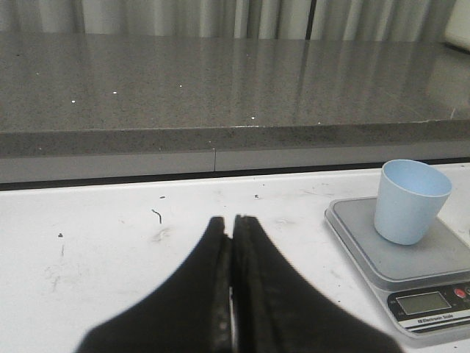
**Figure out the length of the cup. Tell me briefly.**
Maybe 10.0 cm.

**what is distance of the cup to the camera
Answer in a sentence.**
It's about 39.3 cm away.

